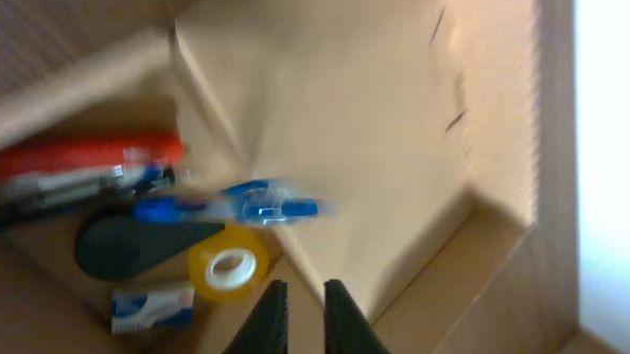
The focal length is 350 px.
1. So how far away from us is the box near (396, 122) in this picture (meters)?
~0.177m
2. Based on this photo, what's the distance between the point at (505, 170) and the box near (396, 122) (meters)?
~0.086m
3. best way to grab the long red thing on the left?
Pinch across its narrow width
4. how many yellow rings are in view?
There is one yellow ring.
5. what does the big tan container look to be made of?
It looks like cardboard.
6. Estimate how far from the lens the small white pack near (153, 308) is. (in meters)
~0.232m
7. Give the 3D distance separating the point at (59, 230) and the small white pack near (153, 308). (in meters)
~0.078m
